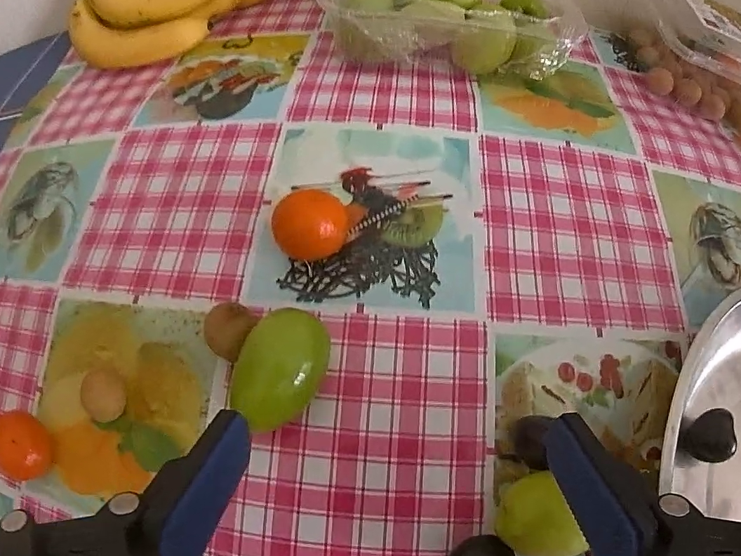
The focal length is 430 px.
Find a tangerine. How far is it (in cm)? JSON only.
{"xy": [311, 223], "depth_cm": 19.4}
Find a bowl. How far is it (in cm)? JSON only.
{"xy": [739, 335], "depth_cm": 19.7}
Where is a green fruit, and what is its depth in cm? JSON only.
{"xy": [535, 518], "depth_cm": 14.1}
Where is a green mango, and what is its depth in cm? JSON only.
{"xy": [281, 369], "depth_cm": 16.2}
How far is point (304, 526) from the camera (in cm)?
16.4
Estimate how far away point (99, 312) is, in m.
0.20
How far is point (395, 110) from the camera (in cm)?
25.9
